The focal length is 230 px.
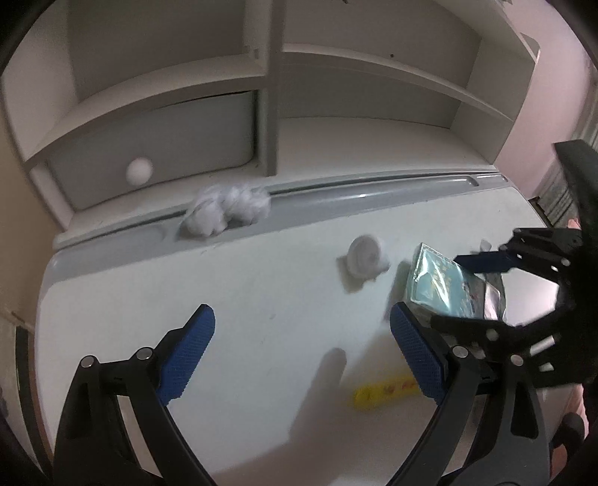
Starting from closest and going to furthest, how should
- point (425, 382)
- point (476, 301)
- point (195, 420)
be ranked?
point (425, 382) < point (195, 420) < point (476, 301)

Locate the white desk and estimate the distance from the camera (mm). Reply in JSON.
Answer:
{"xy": [187, 299], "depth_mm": 142}

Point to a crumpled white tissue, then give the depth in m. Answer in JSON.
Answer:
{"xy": [228, 211], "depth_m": 0.169}

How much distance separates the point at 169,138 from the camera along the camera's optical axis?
0.16 metres

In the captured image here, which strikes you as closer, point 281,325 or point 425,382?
point 425,382

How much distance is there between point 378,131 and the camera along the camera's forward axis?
330 mm

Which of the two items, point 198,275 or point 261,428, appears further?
point 198,275

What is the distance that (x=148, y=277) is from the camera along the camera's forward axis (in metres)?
0.15

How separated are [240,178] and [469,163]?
15.93 inches

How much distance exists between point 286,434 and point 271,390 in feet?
0.10

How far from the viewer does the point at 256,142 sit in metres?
0.21

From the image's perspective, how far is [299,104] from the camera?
305mm

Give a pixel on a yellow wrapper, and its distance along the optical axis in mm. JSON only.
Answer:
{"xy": [385, 394], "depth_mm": 109}

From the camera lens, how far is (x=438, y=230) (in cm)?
20.7

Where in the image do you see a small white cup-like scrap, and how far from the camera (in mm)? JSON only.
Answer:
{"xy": [364, 258], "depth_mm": 154}

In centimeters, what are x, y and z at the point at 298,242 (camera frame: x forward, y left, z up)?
(18.1, 0.1, 0.1)

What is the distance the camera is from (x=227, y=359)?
123 millimetres

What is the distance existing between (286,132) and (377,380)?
299 mm

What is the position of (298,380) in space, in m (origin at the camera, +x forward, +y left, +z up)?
(0.120, 0.001, -0.082)

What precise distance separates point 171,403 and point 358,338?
0.424ft

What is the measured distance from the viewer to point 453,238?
0.20 metres
